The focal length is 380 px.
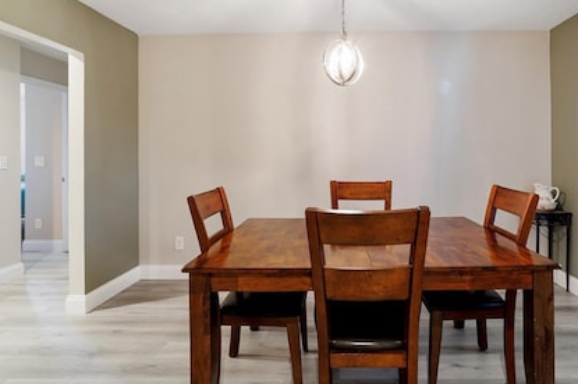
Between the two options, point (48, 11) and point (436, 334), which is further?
point (48, 11)

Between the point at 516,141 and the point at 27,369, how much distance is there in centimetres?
382

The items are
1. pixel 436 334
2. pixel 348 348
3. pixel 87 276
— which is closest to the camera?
pixel 348 348

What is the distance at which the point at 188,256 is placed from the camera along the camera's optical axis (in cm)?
375

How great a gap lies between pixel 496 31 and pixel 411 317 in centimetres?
298

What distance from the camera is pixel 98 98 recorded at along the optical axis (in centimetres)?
313

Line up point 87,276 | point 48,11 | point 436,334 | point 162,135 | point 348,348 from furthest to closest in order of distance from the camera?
point 162,135
point 87,276
point 48,11
point 436,334
point 348,348

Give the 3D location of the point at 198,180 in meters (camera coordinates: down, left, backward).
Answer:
(-0.13, 0.81, -3.67)

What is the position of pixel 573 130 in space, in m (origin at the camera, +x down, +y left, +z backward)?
(-0.50, -2.33, -2.77)

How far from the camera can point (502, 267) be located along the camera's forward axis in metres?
1.34

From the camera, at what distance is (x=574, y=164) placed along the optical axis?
9.13 ft

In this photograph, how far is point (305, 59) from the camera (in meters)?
3.37

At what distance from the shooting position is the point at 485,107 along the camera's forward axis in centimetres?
318

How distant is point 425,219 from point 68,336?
2.54 metres

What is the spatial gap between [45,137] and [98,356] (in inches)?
135

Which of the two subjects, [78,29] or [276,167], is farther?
[276,167]

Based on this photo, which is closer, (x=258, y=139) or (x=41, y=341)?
(x=41, y=341)

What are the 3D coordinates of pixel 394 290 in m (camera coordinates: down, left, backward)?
(0.33, -0.37, -1.31)

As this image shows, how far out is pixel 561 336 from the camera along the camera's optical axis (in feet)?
7.46

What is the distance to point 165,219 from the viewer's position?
12.3ft

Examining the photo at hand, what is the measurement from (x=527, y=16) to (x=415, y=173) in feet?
5.22

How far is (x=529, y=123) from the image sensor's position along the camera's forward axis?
10.3 feet

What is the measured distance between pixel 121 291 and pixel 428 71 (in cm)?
329
